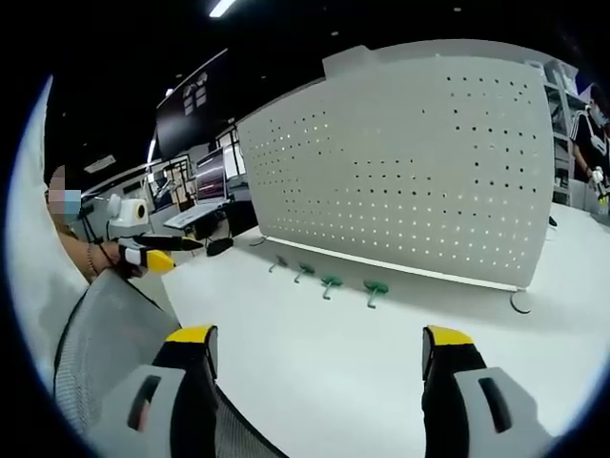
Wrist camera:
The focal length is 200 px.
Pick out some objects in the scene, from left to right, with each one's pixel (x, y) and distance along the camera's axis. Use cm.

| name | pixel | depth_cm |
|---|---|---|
| large black monitor | [193, 114] | 64.0 |
| green hook | [305, 268] | 42.3 |
| green hook | [329, 281] | 36.6 |
| green hook | [374, 287] | 32.5 |
| white pegboard | [444, 165] | 24.3 |

